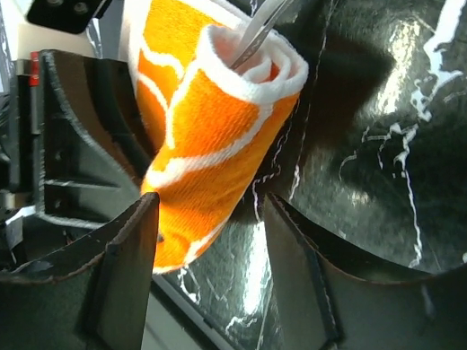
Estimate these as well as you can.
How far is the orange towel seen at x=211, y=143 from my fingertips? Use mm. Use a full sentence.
Right now, the orange towel seen at x=211, y=143 is 30 millimetres from the gripper tips.
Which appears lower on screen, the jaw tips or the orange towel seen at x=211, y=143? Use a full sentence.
The jaw tips are lower in the camera image.
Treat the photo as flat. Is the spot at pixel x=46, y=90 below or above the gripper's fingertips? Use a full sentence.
In the photo, the spot at pixel x=46, y=90 is above the gripper's fingertips.
